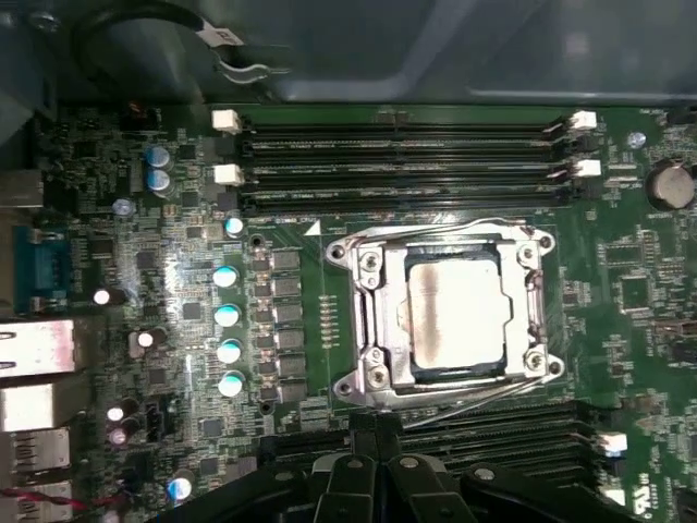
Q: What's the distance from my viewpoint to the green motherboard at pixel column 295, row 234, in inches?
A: It's 7.0 in away.
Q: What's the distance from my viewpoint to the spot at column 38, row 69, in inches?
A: It's 4.9 in away.
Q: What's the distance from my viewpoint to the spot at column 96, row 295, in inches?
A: It's 6.1 in away.
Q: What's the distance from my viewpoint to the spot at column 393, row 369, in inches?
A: It's 6.9 in away.
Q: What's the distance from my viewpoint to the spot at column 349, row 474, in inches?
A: It's 4.1 in away.
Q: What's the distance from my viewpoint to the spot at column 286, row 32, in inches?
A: It's 5.5 in away.
